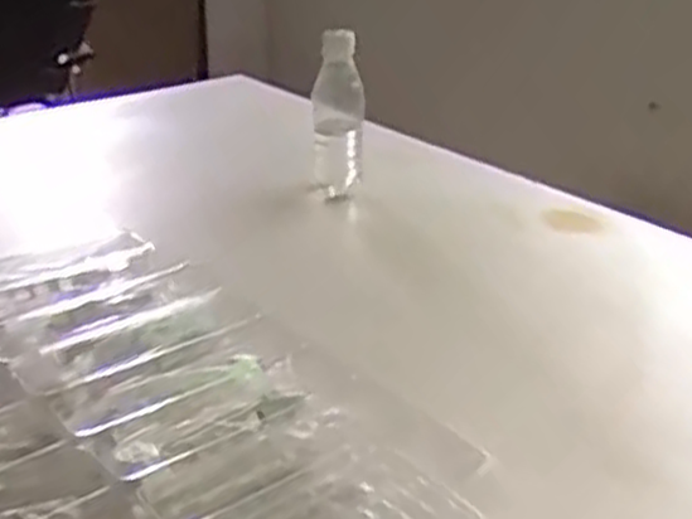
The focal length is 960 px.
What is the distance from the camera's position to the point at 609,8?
1805 mm

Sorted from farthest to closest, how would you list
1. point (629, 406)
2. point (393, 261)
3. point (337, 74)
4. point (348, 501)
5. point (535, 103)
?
point (535, 103)
point (393, 261)
point (337, 74)
point (629, 406)
point (348, 501)

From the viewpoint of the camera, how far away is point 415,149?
101.9 cm

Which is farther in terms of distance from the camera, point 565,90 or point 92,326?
point 565,90

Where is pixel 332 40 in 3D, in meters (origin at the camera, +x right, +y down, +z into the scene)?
(-0.013, -0.211, 0.930)

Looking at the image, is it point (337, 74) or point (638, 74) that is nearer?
point (337, 74)

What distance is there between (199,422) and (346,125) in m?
0.50

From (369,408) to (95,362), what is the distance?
0.18 m

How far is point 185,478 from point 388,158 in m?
0.56

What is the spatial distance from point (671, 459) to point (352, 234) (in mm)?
490

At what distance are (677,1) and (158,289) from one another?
1.48 meters

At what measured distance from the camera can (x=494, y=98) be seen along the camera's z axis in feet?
5.29

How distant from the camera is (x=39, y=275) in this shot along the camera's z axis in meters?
0.74

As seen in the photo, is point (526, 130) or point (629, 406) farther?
point (526, 130)

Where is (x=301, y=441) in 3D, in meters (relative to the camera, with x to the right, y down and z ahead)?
(-0.027, 0.110, 0.584)

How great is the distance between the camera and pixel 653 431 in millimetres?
651

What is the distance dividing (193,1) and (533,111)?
4.811ft

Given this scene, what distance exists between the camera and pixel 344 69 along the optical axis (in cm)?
95.3

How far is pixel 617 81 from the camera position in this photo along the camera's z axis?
5.712 feet

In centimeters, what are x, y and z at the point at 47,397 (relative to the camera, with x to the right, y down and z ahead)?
(-17.6, 8.1, 57.5)

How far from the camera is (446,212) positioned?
1.04m

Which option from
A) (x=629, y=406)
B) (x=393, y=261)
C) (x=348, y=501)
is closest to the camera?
(x=348, y=501)

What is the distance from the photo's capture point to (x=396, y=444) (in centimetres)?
56.9
